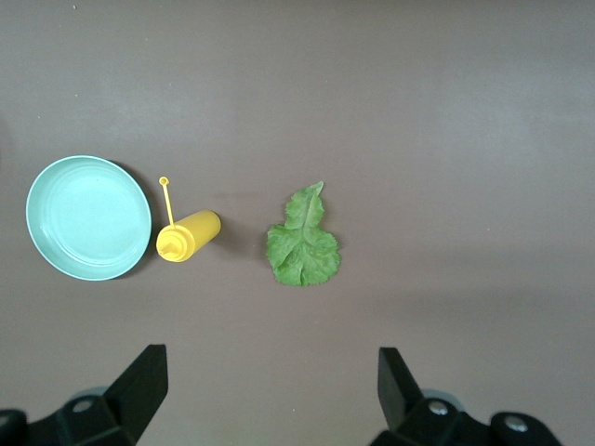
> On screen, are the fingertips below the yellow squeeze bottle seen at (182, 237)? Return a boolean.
True
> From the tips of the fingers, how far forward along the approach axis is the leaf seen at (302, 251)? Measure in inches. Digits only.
16.1
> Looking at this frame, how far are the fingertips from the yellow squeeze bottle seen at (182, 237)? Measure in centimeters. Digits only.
30.1
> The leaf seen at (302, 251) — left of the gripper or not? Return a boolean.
False
